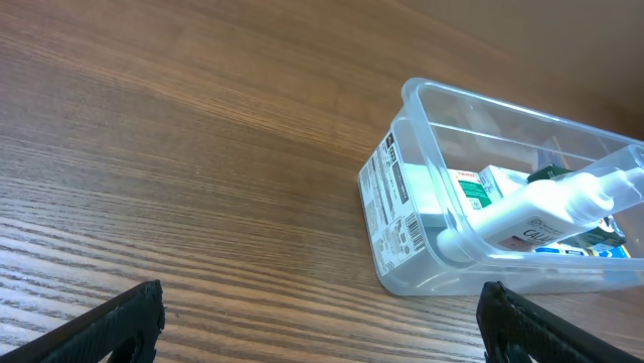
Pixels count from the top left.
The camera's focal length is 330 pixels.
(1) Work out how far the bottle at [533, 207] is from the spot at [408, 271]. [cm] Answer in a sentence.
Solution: The Euclidean distance from the bottle at [533, 207] to the spot at [408, 271] measures 8.4 cm.
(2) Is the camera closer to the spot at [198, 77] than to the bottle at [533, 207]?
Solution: No
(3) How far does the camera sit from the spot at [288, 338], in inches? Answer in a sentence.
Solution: In this image, the depth of the spot at [288, 338] is roughly 7.6 in.
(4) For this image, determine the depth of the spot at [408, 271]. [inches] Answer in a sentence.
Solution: Measured from the camera, the spot at [408, 271] is 8.2 in away.
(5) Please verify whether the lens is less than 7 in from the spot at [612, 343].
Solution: No
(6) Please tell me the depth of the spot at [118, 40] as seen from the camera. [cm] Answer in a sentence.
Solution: The range from the camera to the spot at [118, 40] is 27.3 cm.
